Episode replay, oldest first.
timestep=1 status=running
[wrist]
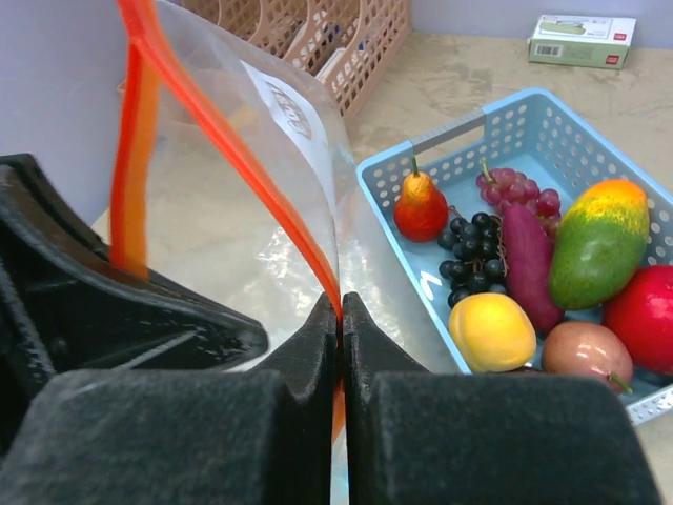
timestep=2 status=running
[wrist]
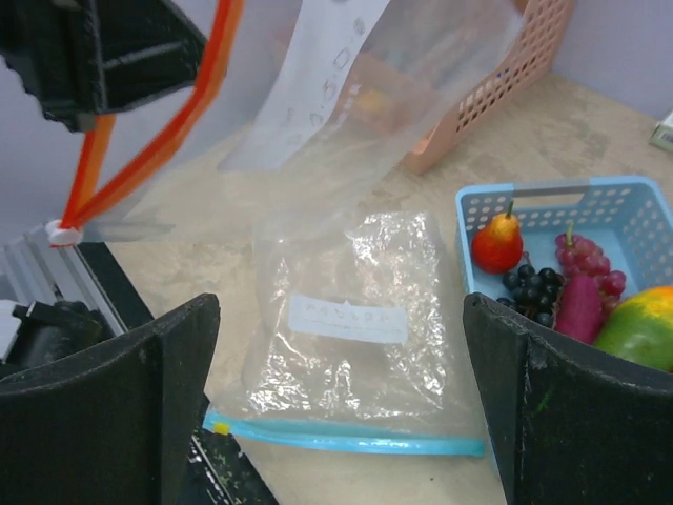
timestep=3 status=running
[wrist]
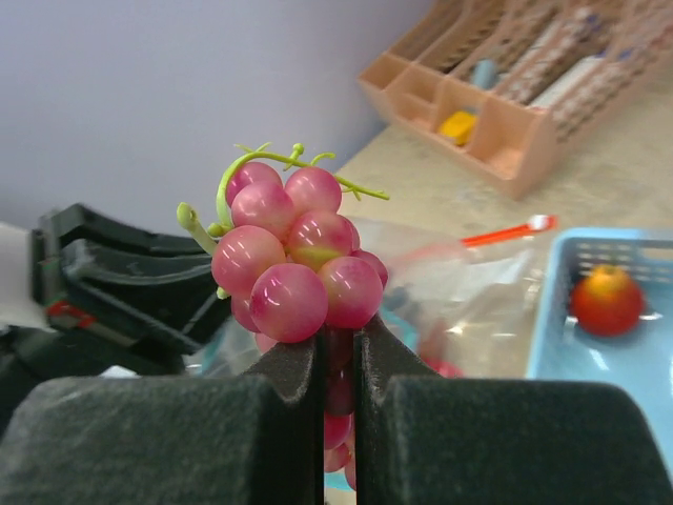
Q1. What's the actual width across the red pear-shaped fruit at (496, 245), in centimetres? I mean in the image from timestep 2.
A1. 6.2 cm

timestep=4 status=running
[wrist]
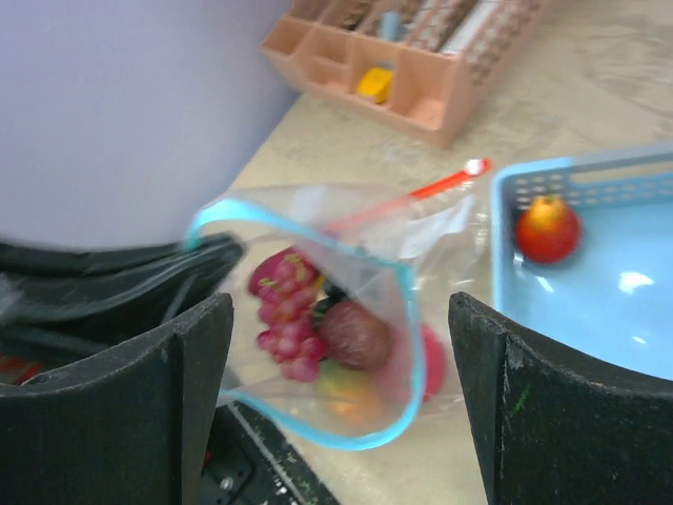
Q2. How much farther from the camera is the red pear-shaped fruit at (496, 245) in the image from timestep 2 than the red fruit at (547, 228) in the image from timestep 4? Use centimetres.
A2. 8.1 cm

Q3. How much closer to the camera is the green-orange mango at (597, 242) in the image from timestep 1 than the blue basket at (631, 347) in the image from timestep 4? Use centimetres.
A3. 5.4 cm

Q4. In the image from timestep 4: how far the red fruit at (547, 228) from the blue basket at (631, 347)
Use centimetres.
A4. 12.5 cm

